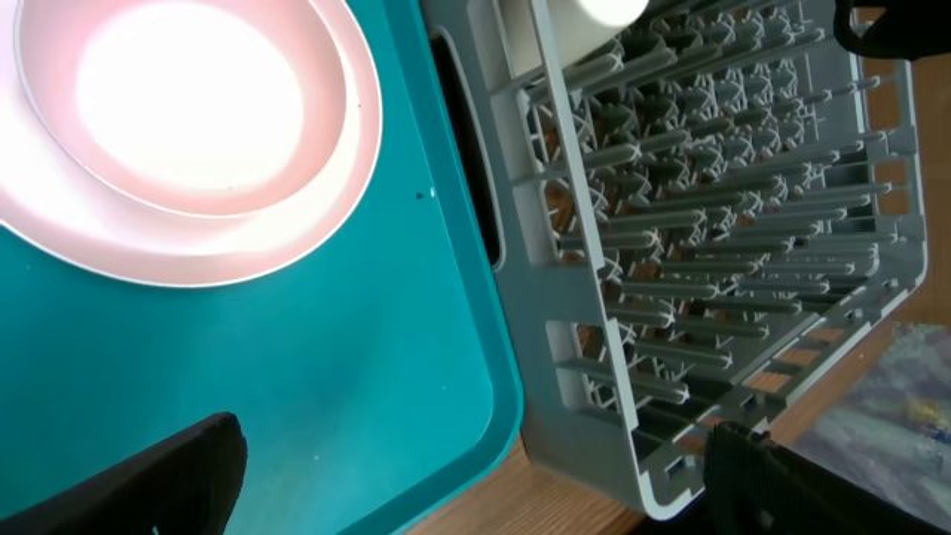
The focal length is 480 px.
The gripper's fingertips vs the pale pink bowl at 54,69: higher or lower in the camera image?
lower
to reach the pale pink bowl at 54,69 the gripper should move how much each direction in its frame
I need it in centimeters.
18.5 cm to the left, then 5.8 cm up, then 15.6 cm forward
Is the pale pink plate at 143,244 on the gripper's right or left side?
left
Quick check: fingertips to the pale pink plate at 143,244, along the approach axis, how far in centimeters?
13.9 cm
